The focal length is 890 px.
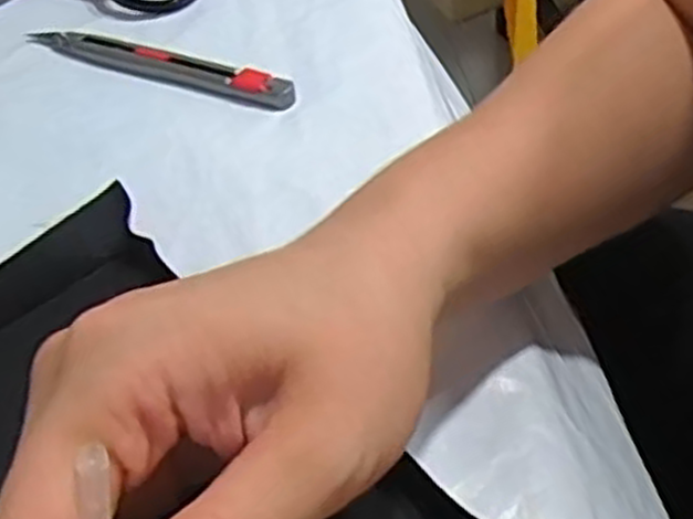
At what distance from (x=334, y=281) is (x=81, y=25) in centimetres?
35.0

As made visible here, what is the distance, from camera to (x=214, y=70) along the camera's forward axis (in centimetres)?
43.2

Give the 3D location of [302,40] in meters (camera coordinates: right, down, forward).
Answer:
(-0.023, -0.116, 0.464)

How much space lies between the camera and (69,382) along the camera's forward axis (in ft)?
0.577

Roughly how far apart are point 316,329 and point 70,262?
15.2cm

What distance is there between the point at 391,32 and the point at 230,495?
0.336 metres

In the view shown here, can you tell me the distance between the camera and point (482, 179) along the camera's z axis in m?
0.257

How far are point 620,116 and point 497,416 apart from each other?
116 mm

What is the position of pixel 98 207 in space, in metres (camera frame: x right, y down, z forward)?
(-0.087, -0.019, 0.322)

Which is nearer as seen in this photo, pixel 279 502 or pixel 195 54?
pixel 279 502

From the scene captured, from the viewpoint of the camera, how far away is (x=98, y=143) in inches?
16.06

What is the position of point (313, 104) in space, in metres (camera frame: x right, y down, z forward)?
(-0.015, -0.074, 0.420)

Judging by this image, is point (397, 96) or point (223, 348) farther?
point (397, 96)

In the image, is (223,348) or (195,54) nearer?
(223,348)

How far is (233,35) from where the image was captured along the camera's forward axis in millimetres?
471

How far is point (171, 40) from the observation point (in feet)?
1.541

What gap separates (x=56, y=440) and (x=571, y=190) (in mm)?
183

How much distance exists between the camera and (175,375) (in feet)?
0.587

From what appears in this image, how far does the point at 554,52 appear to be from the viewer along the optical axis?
330 millimetres

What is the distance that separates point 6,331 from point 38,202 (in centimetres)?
9.8

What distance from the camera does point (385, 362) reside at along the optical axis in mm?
197
